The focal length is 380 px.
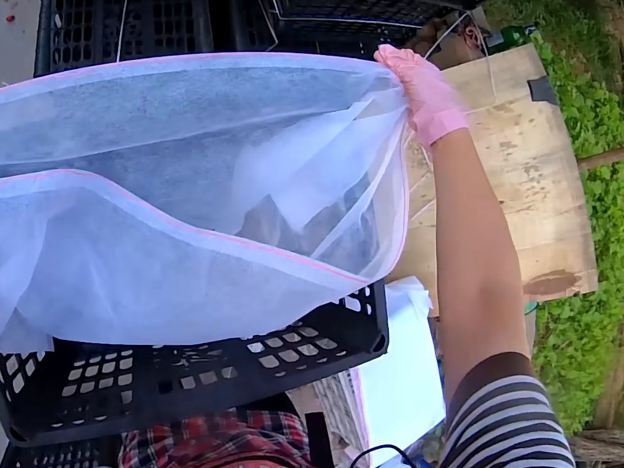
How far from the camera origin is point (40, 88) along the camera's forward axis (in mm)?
280

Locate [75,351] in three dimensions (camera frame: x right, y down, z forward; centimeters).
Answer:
(-38.9, 19.9, 52.6)

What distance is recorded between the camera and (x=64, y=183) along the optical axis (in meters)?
0.309

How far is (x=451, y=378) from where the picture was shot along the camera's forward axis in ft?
0.905

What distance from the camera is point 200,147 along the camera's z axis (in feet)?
1.385

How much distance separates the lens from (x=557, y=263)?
0.999 metres

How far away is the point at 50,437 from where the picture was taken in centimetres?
28.9

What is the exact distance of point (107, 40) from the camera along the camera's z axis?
0.749 m

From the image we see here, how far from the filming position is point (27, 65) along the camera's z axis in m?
0.899

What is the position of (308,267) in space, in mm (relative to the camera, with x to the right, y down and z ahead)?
(-3, 33, 372)

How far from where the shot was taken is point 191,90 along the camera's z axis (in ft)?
1.118

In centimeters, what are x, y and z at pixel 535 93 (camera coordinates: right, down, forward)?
(73.1, -43.7, 99.1)
